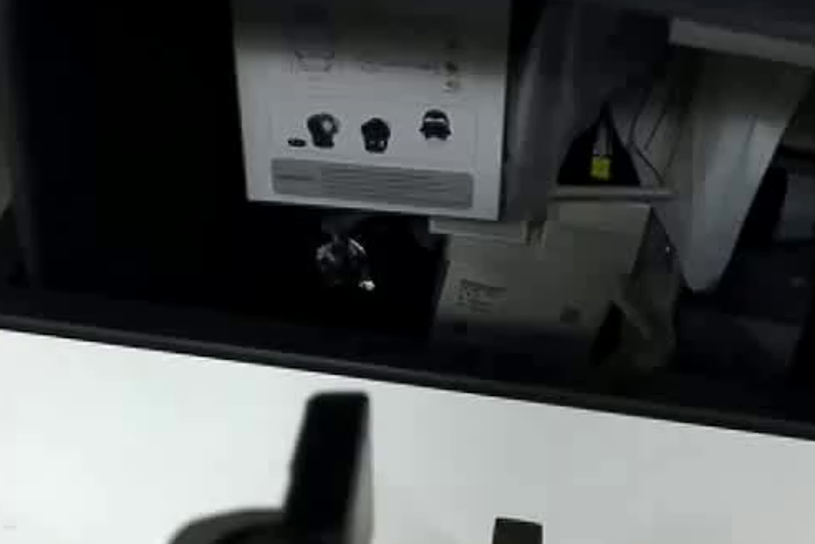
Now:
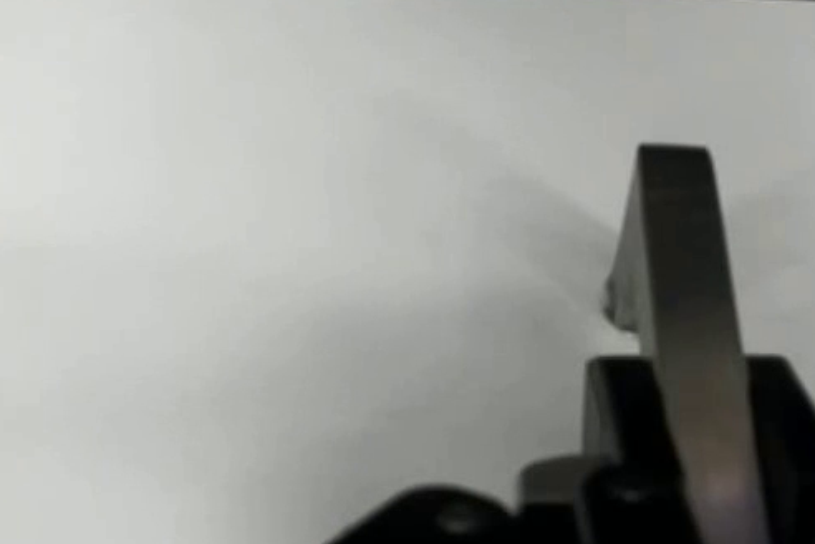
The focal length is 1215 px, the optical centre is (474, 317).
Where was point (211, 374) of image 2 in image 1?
out of view
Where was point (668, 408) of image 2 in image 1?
moved
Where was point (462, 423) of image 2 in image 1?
out of view
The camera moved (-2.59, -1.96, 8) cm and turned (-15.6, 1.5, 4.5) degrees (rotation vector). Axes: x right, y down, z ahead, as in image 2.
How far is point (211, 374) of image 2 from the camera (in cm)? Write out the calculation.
In image 1: out of view, so can't triangulate
Estimated depth ≈ 19.2 cm
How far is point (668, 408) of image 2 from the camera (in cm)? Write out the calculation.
In image 1: it moved, so can't triangulate
Estimated depth ≈ 14.7 cm
